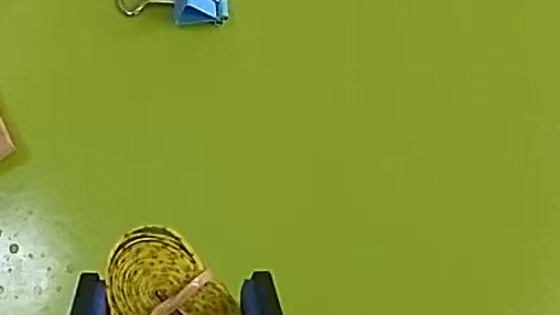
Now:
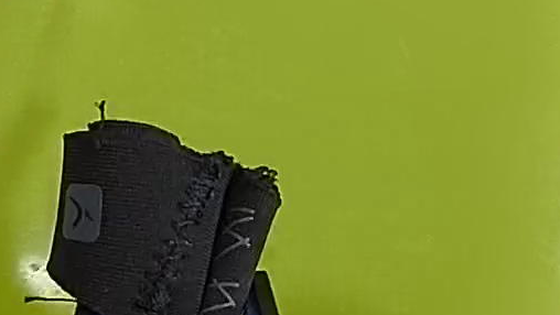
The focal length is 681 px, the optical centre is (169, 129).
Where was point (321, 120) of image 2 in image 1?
[281, 257]
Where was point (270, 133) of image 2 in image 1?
[214, 268]
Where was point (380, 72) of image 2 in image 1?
[365, 196]
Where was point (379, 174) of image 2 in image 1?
out of view
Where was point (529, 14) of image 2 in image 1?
out of view
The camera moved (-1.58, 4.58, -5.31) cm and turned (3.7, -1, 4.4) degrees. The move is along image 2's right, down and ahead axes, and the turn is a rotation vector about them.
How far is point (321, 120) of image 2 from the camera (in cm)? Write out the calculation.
In image 1: (281, 257)
Lens distortion: small
With the camera's turn undone = (281, 257) rotated by (-3.7, 1, -4.4) degrees = (306, 294)
Disparity in y = 294 - 120 = 174 px
Pixels from centre = 294 - 129 = 165 px
Depth = (focal length × move down - pixels from centre × move ahead) / disparity = (681 × 4.58 - 165 × (-5.31)) / 174 = (3118.98 - (-876.15)) / 174 = 3995.13 / 174 = 23.0 cm
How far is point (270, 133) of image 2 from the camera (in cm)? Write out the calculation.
In image 1: (214, 268)
Lens distortion: small
With the camera's turn undone = (214, 268) rotated by (-3.7, 1, -4.4) degrees = (239, 310)
Disparity in y = 310 - 133 = 177 px
Pixels from centre = 310 - 129 = 181 px
Depth = (focal length × move down - pixels from centre × move ahead) / disparity = (681 × 4.58 - 181 × (-5.31)) / 177 = (3118.98 - (-961.11)) / 177 = 4080.09 / 177 = 23.1 cm
